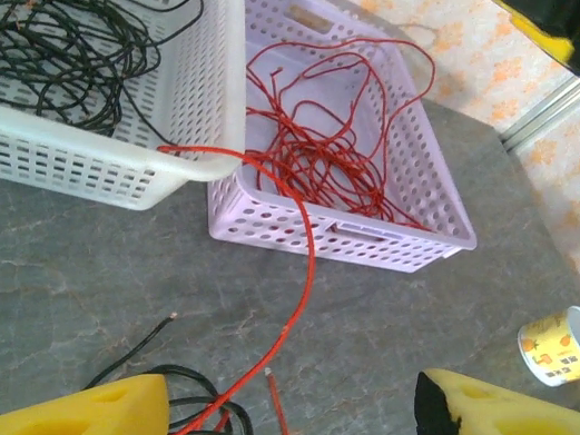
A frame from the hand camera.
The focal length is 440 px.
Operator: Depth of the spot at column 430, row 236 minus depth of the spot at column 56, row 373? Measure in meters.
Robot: Relative to the camera, the spot at column 430, row 236 is deeper than the spot at column 56, row 373 by 0.129 m.
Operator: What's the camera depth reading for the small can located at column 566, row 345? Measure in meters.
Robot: By my estimate, the small can located at column 566, row 345 is 0.463 m from the camera.
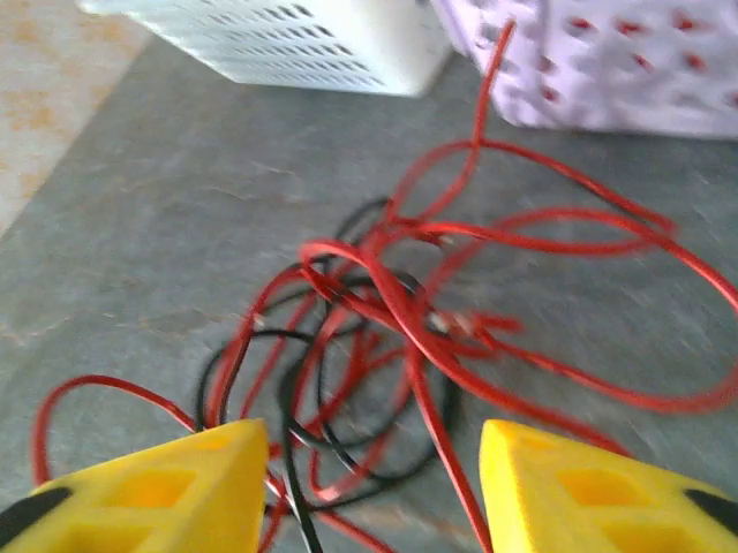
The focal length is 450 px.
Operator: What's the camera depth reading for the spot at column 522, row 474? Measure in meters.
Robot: By my estimate, the spot at column 522, row 474 is 0.070 m from the camera.
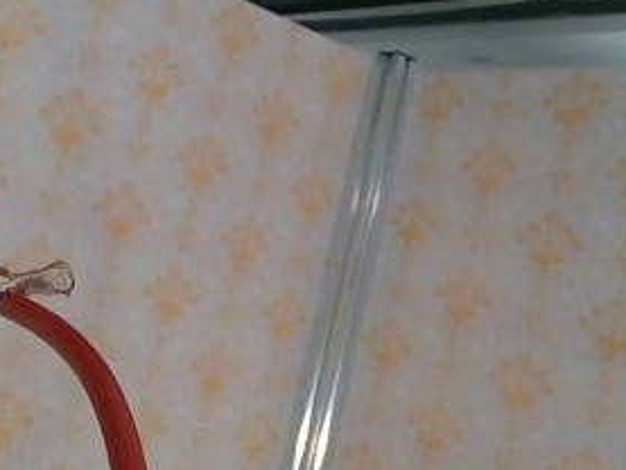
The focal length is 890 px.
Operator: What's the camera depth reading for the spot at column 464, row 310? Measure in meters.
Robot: By my estimate, the spot at column 464, row 310 is 0.853 m from the camera.
